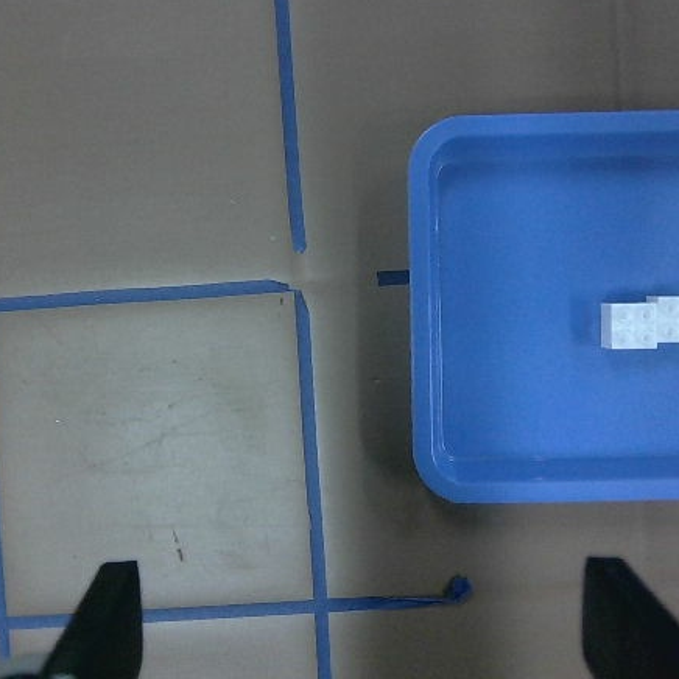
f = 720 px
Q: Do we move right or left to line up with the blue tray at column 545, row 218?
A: Hmm, right.
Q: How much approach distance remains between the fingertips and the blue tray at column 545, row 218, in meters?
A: Something like 0.374m.
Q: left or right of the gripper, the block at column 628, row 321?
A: Right, no doubt.
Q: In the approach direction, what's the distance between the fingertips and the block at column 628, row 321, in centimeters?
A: 34.8cm along the approach axis.
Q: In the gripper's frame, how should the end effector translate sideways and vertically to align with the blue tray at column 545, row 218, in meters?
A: Move the gripper 0.155m right and 0.081m up.
